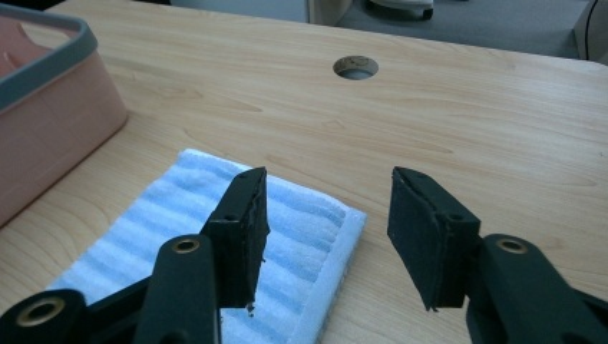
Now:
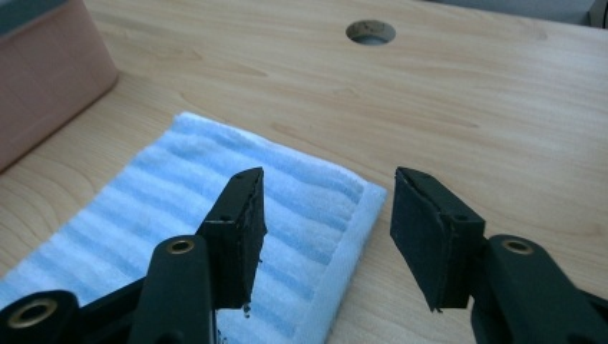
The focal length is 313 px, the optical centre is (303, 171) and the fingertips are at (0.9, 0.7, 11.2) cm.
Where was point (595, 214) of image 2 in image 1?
[556, 229]
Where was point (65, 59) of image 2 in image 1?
[83, 105]
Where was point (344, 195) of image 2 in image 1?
[329, 220]
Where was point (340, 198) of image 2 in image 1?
[325, 223]
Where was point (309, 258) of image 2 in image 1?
[299, 277]
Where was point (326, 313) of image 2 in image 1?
[313, 324]
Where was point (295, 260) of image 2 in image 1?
[287, 279]
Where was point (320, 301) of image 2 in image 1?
[308, 315]
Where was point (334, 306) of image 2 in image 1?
[321, 318]
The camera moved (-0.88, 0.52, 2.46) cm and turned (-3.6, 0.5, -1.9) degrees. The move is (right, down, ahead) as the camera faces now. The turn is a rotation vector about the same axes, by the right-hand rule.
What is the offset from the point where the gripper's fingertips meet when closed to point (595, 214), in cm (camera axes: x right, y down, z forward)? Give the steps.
Match in image 1: (556, 229)
Lens distortion: small
With the camera's turn undone = (556, 229) rotated by (3.6, -0.5, 1.9) degrees = (547, 217)
Shift in x = 547 − 595 = -48 px
Pixels from centre = 547 − 303 = 244 px
Depth = (focal length × move right − pixels from centre × move ahead) / shift = (313 × (-0.88) − 244 × 2.46) / (-48) = (-275.44 − 600.24) / (-48) = -875.68 / (-48) = 18.2 cm
Right of the camera ≈ 17.2 cm
Down from the camera ≈ 2.5 cm
Offset = (right, down, depth) − fingertips = (17.2, 2.5, 18.2) − (0.9, 0.7, 11.2) = (16.3, 1.8, 7.0) cm
Would the fingertips close on that exact spot? no
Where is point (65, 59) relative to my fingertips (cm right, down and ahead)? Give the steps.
Match in image 1: (83, 105)
Lens distortion: small
With the camera's turn undone = (83, 105) rotated by (3.6, -0.5, 1.9) degrees = (78, 76)
Shift in y = 76 − 59 = 17 px
Pixels from centre = 76 − 171 = -95 px
Depth = (focal length × move down − pixels from centre × move ahead) / shift = (313 × 0.52 − (-95) × 2.46) / 17 = (162.76 − (-233.7)) / 17 = 396.46 / 17 = 23.3 cm
Right of the camera ≈ -17.9 cm
Down from the camera ≈ -8.5 cm
Offset = (right, down, depth) − fingertips = (-17.9, -8.5, 23.3) − (0.9, 0.7, 11.2) = (-18.8, -9.2, 12.1) cm
Would the fingertips close on that exact spot? no
